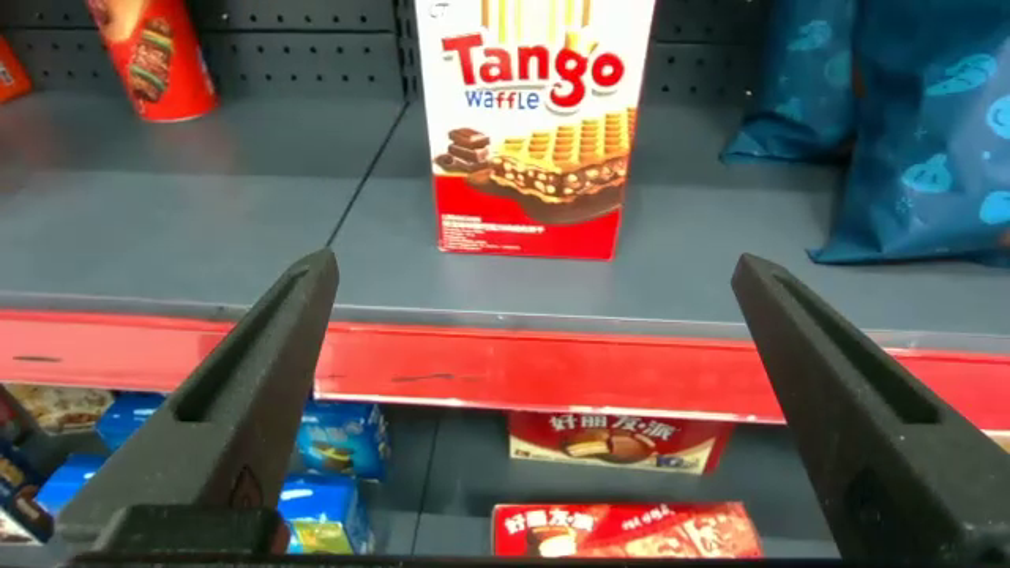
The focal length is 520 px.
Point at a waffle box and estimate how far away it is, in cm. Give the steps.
Location: (534, 128)
Edge pixels: (428, 130), (635, 130)
Size in the image = 635 - 428 = 207 px
True size ≈ 10.7 cm
Distance = focal length · true size / size in the image = 520 · 10.7 / 207 = 26.9 cm
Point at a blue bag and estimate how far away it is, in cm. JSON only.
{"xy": [914, 128], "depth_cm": 25.6}
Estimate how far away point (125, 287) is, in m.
0.28
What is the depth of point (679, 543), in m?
0.46
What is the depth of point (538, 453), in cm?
64.0
